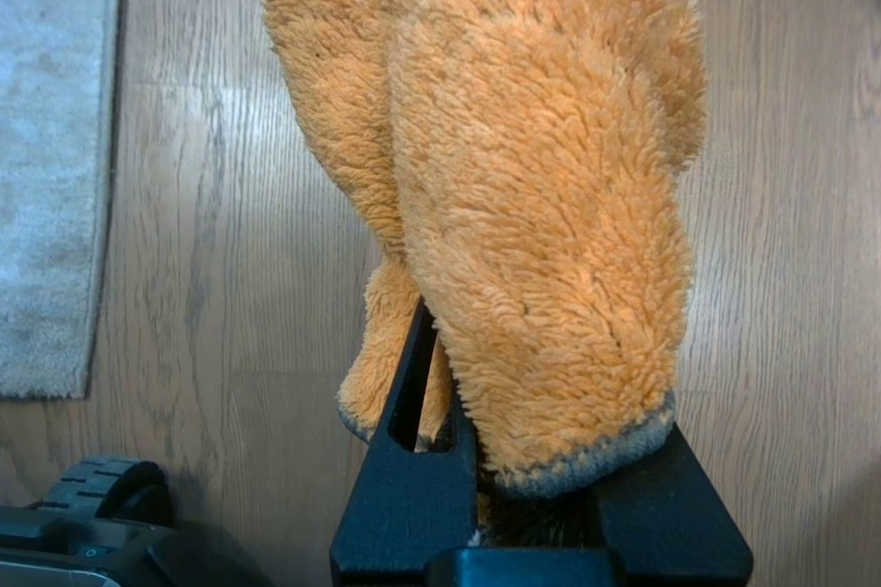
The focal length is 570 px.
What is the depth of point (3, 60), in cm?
60.1
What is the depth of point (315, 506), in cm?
58.9
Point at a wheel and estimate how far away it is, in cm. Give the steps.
Pixel: (111, 486)
Endpoints: (58, 481), (167, 494)
Span in the image = sqrt((167 - 58)^2 + (494 - 481)^2) = 110 px
Physical span: about 9.8 cm
Distance = focal length * physical span / span in the image = 570 * 9.8 / 110 = 50.8 cm
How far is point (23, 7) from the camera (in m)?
0.603
